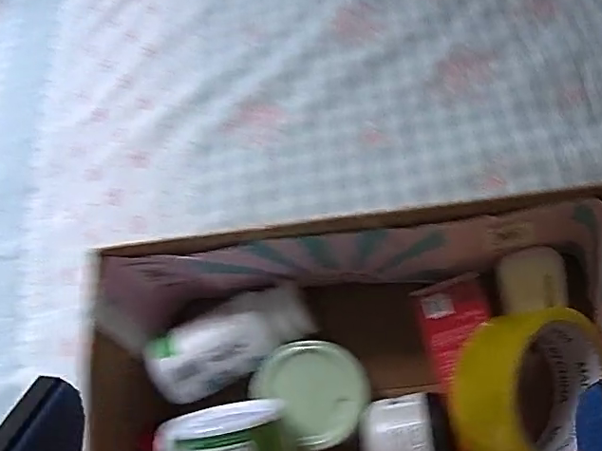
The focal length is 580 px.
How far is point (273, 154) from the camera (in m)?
0.46
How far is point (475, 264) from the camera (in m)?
0.36
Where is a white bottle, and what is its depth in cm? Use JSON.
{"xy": [222, 340], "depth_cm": 35.6}
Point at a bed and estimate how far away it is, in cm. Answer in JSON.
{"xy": [135, 65], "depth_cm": 53.4}
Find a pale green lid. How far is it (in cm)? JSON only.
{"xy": [312, 391], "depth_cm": 34.2}
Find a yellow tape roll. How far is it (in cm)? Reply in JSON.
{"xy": [505, 396], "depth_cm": 27.4}
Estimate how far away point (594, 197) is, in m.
0.30
